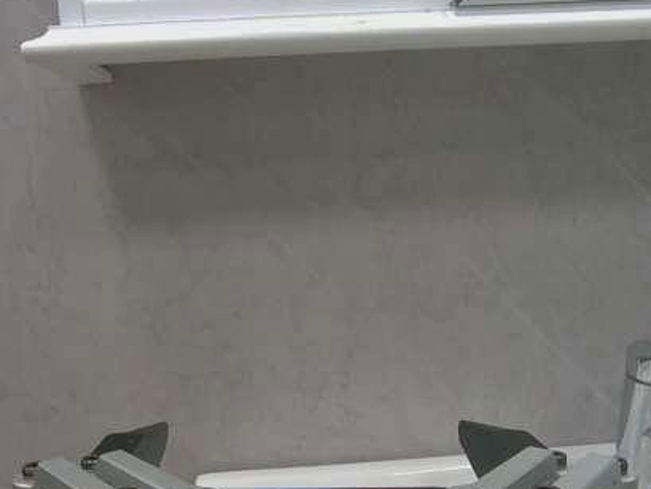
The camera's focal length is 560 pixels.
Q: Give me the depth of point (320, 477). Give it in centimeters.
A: 52cm, roughly.
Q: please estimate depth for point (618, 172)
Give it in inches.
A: 21in, roughly.
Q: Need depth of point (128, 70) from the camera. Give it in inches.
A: Somewhere near 18in.
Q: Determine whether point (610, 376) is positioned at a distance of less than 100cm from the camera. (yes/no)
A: yes
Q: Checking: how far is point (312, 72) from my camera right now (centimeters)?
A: The camera is 49cm from point (312, 72).
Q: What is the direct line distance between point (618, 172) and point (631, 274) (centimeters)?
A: Somewhere around 10cm.
